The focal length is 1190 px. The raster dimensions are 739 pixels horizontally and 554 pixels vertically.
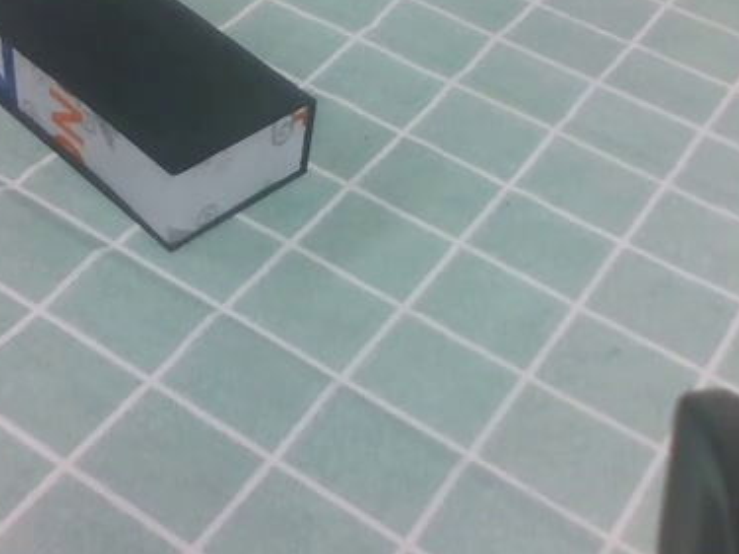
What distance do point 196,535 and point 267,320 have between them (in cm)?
8.9

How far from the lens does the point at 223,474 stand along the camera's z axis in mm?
366

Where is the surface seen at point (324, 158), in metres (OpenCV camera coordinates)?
(-0.018, -0.047, 0.477)

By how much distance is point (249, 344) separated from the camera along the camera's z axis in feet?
1.326

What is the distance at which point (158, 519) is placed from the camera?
352 mm

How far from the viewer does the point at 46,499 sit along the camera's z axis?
0.352 meters

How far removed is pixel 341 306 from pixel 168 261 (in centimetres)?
6.5

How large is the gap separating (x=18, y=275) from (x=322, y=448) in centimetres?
12.6

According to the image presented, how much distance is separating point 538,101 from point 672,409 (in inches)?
6.62

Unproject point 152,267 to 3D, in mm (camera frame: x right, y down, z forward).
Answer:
(-77, -4, 423)

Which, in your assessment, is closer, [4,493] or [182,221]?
[4,493]

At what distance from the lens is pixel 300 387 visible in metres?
0.394

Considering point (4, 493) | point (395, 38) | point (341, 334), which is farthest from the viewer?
point (395, 38)

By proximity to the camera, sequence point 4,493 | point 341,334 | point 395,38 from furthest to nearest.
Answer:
1. point 395,38
2. point 341,334
3. point 4,493

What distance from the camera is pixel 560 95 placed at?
52.8 cm

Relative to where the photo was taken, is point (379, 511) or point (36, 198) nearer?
point (379, 511)

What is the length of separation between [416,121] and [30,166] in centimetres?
15.9

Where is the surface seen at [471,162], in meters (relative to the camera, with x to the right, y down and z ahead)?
(0.042, -0.047, 0.487)

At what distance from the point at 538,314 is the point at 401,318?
0.051m

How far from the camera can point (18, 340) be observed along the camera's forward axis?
0.393 metres

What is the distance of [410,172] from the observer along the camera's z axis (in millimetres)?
478

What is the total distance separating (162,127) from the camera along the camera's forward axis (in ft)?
1.335

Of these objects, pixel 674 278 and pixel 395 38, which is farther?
pixel 395 38
